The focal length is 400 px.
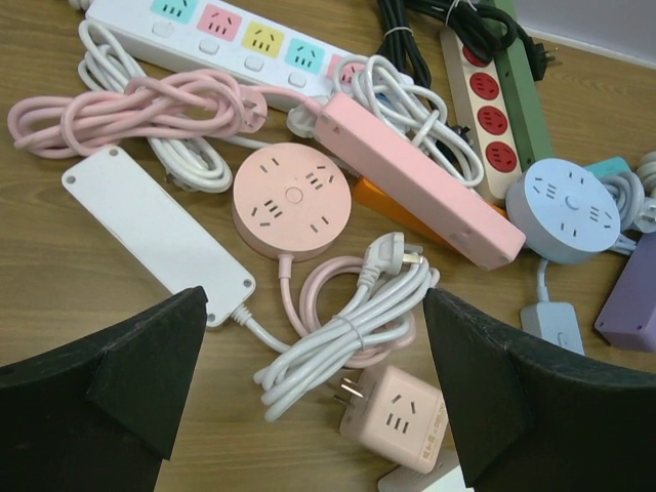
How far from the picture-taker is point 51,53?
0.346 meters

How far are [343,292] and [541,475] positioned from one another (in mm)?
278

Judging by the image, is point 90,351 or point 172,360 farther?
point 172,360

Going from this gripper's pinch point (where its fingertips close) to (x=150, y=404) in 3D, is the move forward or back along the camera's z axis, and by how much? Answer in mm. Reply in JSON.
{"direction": "back", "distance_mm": 44}

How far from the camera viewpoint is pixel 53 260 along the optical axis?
29.5 centimetres

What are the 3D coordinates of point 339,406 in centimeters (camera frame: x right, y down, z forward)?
(0.7, 12.3, 31.9)

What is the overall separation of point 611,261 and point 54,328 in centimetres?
54.1

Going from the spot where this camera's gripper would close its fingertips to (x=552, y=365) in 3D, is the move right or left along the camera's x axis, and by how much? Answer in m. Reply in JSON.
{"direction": "right", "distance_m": 0.048}

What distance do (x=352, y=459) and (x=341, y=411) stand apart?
3.6 cm

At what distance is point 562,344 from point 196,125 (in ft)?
1.189

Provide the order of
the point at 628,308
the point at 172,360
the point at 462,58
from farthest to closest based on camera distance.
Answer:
the point at 462,58, the point at 628,308, the point at 172,360

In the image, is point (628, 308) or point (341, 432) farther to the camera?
point (628, 308)

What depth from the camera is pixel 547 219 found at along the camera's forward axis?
34.8cm

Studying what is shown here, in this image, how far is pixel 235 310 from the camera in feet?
0.955

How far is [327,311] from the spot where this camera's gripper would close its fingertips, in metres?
0.194

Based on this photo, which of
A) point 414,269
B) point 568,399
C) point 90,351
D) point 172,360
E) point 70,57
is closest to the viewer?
point 568,399

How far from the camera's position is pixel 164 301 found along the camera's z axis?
127 millimetres

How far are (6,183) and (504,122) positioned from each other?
460 mm

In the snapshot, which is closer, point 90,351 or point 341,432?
point 90,351

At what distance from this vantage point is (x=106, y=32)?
1.077 feet

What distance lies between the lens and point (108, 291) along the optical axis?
0.979 feet

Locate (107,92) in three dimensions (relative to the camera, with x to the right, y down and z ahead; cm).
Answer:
(-16.3, -11.6, 28.9)

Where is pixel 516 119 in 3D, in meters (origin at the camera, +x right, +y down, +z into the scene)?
(0.198, -0.141, 0.425)

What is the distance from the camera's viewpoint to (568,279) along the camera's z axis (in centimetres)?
42.3

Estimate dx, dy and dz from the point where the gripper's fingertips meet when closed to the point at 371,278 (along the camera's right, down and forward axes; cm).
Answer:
(3.7, 0.4, 15.5)

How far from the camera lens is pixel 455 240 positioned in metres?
0.345

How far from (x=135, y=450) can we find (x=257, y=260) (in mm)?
244
